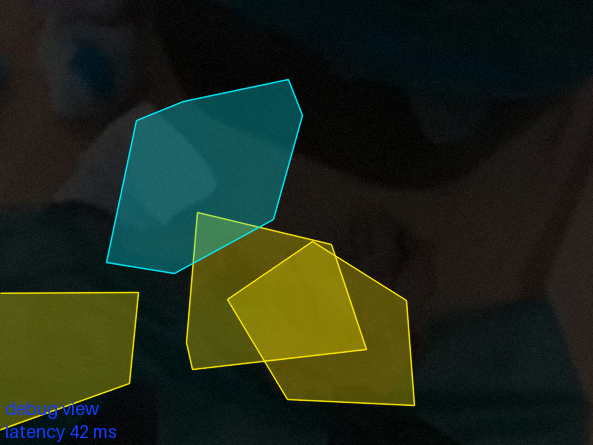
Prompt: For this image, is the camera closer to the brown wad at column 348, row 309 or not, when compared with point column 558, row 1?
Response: No.

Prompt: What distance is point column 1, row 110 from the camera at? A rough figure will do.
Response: About 387 mm.

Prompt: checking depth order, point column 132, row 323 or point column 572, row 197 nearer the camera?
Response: Point column 132, row 323.

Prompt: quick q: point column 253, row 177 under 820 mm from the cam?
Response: Yes.

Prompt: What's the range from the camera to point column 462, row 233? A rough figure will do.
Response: About 389 mm.

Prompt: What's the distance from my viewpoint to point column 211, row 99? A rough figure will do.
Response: About 381 mm.

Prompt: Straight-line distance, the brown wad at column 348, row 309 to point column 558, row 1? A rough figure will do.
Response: About 169 mm.

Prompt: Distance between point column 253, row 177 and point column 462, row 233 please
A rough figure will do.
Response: About 90 mm.

